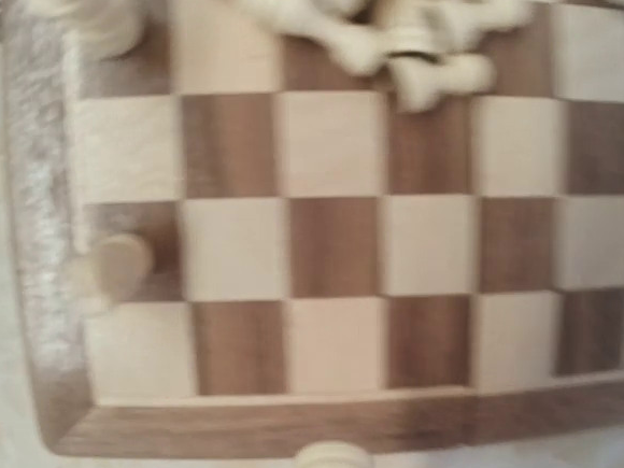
How far is the surface at (443,164) from me, looking through this camera? No need to be exact. Answer in a sentence.
The scene depth at the surface at (443,164) is 16 centimetres.
Find the depth of the surface at (533,169). No need to be exact. Answer in a sentence.
The distance between the lens and the surface at (533,169) is 16 centimetres.
depth from camera for the surface at (17,121)
No need to be exact. Answer in a sentence.
From where the picture was taken, the surface at (17,121) is about 15 centimetres away.
Range to the surface at (448,372)? No need to be exact. Answer in a sentence.
Along the camera's viewing axis, the surface at (448,372) is 17 centimetres out.
What's the distance to the surface at (494,424) from the camera position? No need to be exact. Answer in a sentence.
The surface at (494,424) lies at roughly 17 centimetres from the camera.
what depth is the surface at (210,403) at
No need to be exact. Answer in a sentence.
By my estimate, the surface at (210,403) is 17 centimetres from the camera.
Estimate how far from the lens the surface at (288,338) is. No need to be exact. Answer in a sentence.
The scene depth at the surface at (288,338) is 17 centimetres.
